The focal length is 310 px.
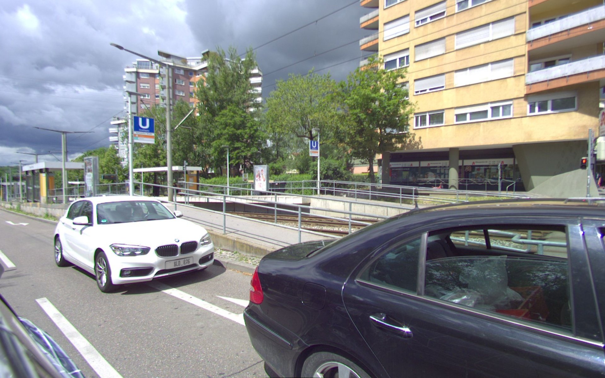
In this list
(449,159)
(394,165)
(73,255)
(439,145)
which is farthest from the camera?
(394,165)

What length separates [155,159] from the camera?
184 ft

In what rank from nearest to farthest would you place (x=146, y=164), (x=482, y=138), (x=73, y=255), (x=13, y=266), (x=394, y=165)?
1. (x=73, y=255)
2. (x=13, y=266)
3. (x=482, y=138)
4. (x=394, y=165)
5. (x=146, y=164)

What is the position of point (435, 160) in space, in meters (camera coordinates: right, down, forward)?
(12.60, -2.46, 28.81)

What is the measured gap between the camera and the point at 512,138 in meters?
21.7

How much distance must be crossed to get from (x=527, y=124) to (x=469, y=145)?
3.66 m

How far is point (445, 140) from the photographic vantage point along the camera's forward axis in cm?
2480

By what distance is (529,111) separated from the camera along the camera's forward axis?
2117 cm

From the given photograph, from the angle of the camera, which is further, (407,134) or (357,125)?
(407,134)

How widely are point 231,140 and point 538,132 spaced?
4077cm

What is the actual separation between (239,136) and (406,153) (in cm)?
2973

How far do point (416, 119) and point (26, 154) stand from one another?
71086 mm

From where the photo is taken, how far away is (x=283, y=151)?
6384 cm

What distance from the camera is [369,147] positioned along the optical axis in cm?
2432

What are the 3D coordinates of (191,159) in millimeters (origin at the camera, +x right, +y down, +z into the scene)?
(-19461, -5035, 57283)

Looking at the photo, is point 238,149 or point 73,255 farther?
point 238,149

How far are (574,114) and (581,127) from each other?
33.2 inches

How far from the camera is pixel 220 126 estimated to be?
175 ft

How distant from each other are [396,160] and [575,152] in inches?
531

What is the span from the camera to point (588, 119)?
62.3ft

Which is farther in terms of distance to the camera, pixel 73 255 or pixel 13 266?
pixel 13 266

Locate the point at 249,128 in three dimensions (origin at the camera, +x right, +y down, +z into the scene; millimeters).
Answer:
(-7859, -9328, 50906)

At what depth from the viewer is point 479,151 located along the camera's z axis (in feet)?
87.8
